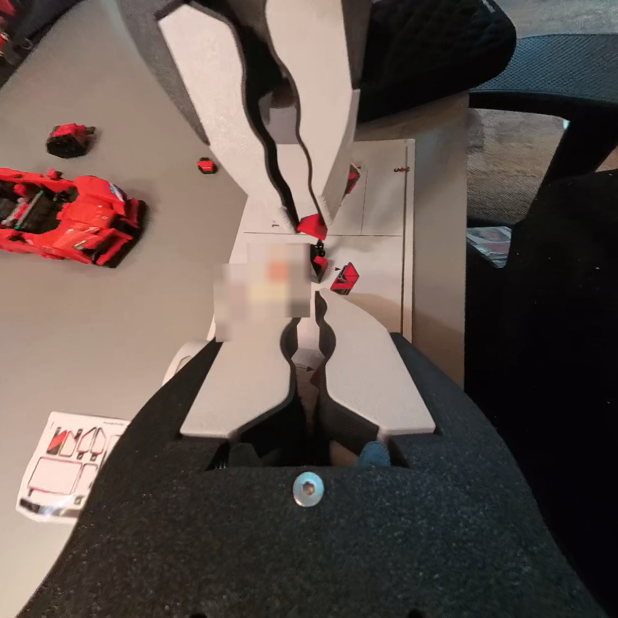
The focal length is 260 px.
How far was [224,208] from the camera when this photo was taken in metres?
0.209

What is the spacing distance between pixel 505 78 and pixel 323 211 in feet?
0.918

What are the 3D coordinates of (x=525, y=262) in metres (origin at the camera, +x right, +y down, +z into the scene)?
(0.163, -0.035, 0.195)

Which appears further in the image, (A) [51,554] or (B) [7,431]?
(B) [7,431]

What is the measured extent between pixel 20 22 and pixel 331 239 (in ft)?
1.903

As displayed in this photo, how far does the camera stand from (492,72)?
0.676 feet

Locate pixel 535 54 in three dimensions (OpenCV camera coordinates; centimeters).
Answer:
(22.1, -24.8, 25.3)

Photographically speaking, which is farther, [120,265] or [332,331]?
[120,265]

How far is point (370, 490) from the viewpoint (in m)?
0.049

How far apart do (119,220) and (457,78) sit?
0.287 meters

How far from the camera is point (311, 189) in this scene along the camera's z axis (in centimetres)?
12.0

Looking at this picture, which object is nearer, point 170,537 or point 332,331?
point 170,537

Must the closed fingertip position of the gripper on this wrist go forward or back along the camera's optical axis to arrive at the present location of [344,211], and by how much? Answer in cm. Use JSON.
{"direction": "forward", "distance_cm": 4.5}

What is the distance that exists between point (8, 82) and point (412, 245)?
1.856ft

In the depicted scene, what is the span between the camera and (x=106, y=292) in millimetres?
198

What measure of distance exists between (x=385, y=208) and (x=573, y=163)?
0.308 meters

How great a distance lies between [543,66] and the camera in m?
0.247

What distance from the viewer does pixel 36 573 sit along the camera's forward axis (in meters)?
0.139

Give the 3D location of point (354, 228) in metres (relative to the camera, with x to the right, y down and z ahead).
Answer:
(0.032, -0.057, 0.183)

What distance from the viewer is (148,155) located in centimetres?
24.7

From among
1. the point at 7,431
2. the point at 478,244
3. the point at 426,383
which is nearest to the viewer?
the point at 426,383

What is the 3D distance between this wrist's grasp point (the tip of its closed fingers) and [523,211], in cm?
114.4

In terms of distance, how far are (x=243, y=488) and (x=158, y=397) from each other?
3.9 cm

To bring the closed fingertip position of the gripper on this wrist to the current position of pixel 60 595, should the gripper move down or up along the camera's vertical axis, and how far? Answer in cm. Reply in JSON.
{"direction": "down", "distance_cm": 5.4}

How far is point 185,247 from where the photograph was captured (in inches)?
7.94

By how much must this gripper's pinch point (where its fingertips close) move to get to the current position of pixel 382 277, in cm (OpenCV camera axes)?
(4.7, -1.1, 2.2)

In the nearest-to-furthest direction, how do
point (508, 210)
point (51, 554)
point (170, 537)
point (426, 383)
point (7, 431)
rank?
point (170, 537) → point (426, 383) → point (51, 554) → point (7, 431) → point (508, 210)
